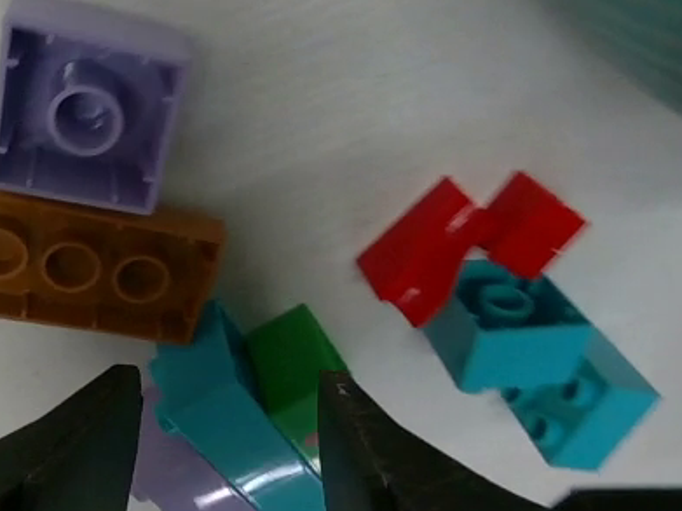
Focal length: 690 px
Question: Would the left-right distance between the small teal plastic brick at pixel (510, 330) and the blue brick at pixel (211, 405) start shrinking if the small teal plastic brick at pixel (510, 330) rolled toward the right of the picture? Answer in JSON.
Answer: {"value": "no"}

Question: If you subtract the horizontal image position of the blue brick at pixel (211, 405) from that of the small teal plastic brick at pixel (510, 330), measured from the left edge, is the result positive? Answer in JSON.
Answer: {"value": "yes"}

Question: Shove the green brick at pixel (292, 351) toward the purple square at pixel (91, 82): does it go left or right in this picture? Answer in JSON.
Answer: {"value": "left"}

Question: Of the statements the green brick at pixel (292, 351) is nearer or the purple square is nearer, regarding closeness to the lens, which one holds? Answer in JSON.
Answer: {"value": "the purple square is nearer"}

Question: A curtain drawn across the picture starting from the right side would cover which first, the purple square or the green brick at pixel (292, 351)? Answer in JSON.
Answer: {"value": "the green brick"}

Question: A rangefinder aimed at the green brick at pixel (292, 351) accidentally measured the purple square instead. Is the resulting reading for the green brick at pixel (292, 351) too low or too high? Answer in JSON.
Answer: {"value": "too low"}

